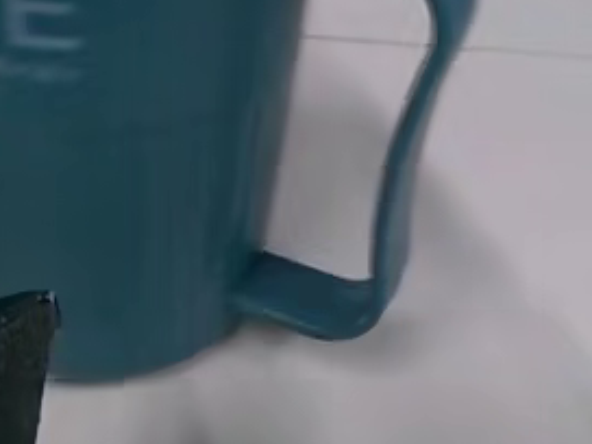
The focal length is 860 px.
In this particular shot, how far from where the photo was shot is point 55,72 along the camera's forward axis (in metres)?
0.11

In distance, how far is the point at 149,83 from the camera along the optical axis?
0.389 ft

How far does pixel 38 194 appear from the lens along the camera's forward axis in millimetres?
125

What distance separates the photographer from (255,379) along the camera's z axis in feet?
0.53

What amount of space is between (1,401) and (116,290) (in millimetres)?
57

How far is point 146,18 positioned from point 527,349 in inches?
4.16

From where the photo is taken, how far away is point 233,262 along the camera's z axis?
6.01 inches

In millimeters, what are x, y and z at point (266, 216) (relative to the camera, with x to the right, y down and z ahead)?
(-6, -1, 161)

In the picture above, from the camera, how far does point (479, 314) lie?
183 millimetres

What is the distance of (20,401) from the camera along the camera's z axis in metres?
0.09

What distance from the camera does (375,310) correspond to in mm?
150

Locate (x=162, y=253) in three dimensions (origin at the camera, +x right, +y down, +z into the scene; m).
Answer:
(-0.022, 0.005, 0.137)

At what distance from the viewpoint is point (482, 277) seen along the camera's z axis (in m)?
0.19

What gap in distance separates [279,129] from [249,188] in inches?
0.53

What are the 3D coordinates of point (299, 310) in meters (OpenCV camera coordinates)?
(0.000, 0.016, 0.152)

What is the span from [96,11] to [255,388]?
78mm
